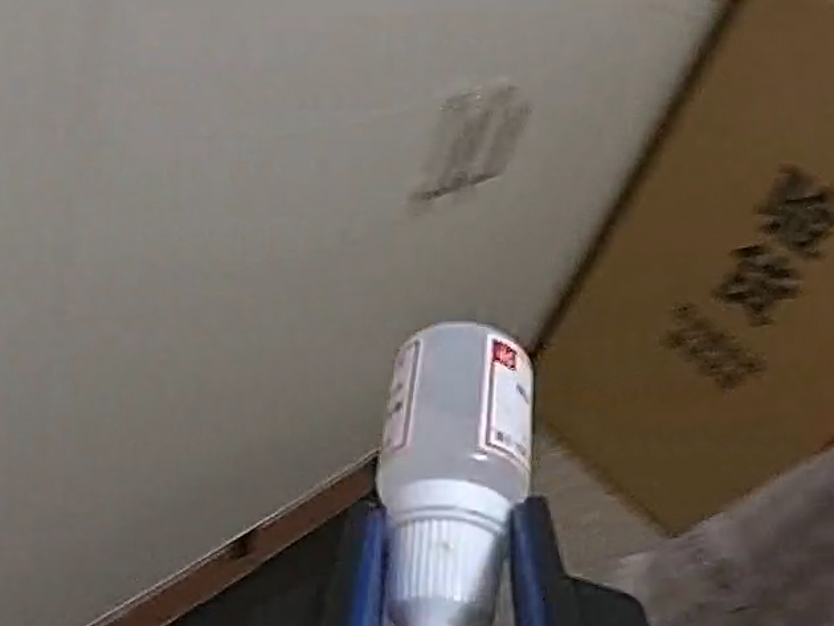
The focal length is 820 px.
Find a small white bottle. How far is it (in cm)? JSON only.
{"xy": [452, 469], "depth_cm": 11.5}
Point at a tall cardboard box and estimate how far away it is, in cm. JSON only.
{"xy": [798, 212], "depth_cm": 100.4}
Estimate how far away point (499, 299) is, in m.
1.065
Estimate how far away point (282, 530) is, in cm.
100.1
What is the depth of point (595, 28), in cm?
75.3
